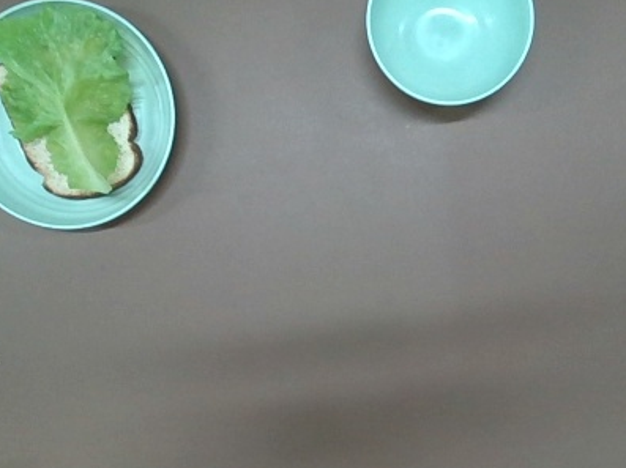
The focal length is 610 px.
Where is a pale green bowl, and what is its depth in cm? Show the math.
Location: (448, 8)
Endpoints: (366, 19), (533, 19)
Apparent size = 533 - 366 = 167 px
Actual size ~ 13.6 cm
Distance from the camera = focal length * actual size / apparent size = 610 * 13.6 / 167 = 49.7 cm
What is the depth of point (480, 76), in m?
0.522
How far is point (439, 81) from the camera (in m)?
0.531
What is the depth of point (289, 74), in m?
0.549
